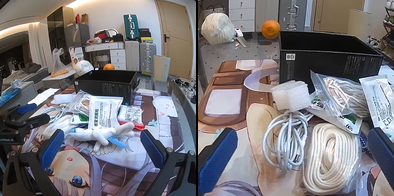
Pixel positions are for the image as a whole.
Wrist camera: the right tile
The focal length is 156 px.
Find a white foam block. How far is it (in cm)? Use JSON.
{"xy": [290, 96], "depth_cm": 15.2}
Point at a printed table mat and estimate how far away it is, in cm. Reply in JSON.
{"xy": [258, 168], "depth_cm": 13.8}
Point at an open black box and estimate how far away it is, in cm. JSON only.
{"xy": [329, 62], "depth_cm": 23.4}
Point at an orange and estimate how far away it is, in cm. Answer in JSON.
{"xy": [270, 29], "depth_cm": 47.5}
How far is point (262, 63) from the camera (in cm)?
33.8
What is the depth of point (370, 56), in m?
0.240
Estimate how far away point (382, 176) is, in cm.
13.5
